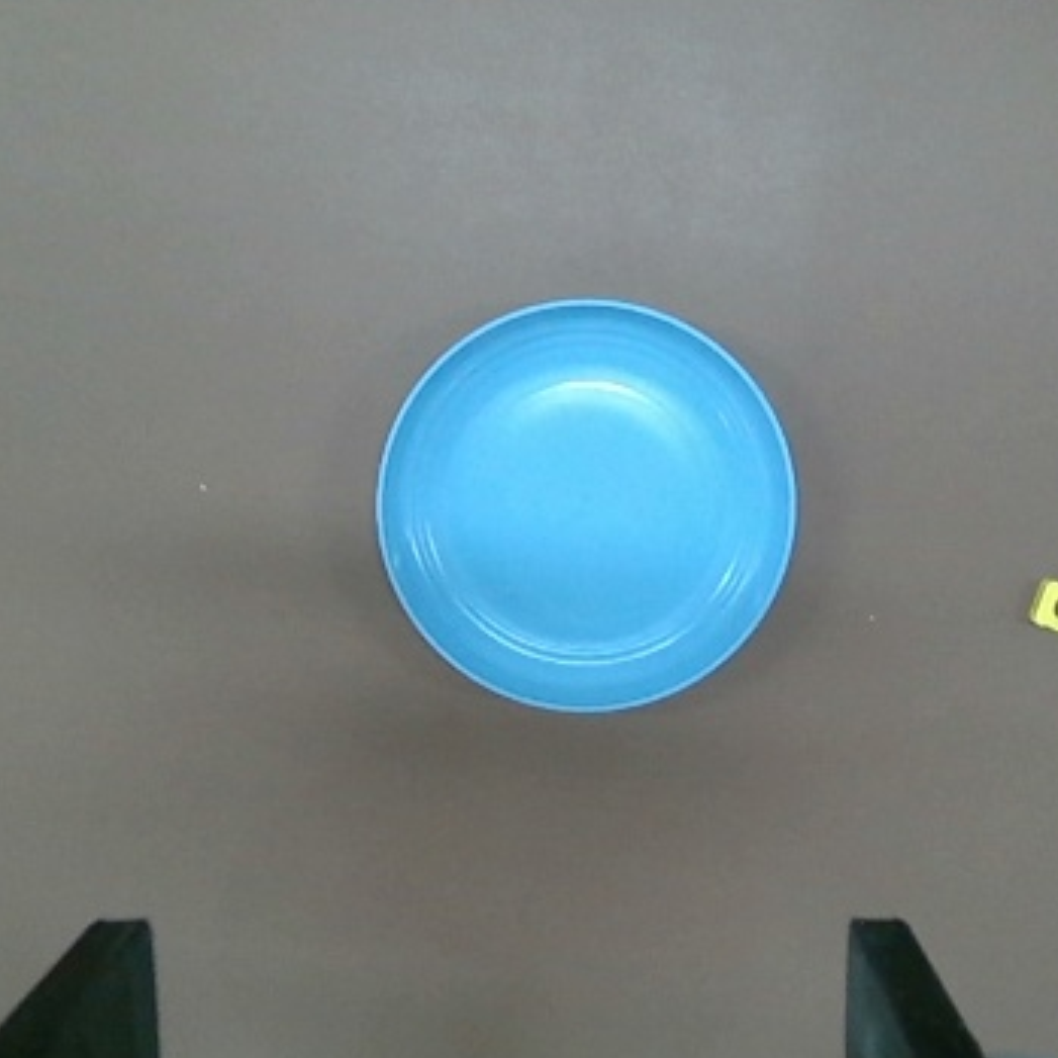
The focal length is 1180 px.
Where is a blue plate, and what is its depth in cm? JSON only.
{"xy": [586, 504], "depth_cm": 57.2}
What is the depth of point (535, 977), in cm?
61.8
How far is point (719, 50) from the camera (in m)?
0.546
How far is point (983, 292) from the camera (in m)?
0.564
